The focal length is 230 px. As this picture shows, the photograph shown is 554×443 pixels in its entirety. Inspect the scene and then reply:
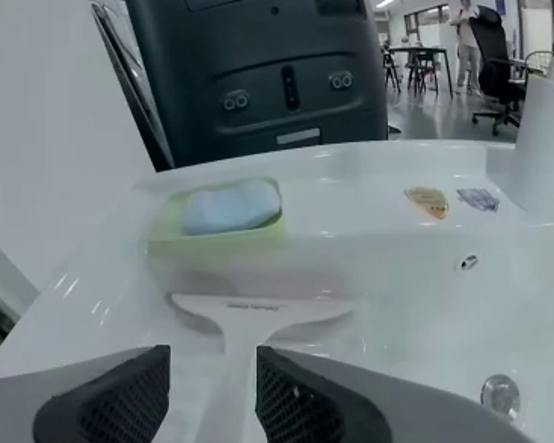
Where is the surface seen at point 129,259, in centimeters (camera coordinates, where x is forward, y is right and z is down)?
(16.6, -12.6, 3.2)

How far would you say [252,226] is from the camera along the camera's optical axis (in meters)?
0.171

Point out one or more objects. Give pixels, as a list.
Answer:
- tall black machine cabinet (240, 20)

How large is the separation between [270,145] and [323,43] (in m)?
0.241

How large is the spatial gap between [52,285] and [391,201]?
0.981 feet

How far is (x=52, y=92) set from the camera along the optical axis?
13.0 cm

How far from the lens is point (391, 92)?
2.904 metres

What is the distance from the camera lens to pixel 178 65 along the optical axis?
37.3cm

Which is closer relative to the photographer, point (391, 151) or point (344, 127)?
point (391, 151)

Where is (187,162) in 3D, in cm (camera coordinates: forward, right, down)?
(49.5, -20.1, -14.1)

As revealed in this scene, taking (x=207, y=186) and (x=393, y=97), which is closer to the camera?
(x=207, y=186)

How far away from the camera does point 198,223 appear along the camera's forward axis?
0.171 metres

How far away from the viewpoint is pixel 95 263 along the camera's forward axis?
0.507ft

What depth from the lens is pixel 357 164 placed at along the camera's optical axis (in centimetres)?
23.2

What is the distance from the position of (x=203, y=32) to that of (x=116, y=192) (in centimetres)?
35.2

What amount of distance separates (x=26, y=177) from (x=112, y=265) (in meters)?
0.107

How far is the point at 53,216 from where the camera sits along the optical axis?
0.135m

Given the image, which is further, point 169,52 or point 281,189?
point 169,52
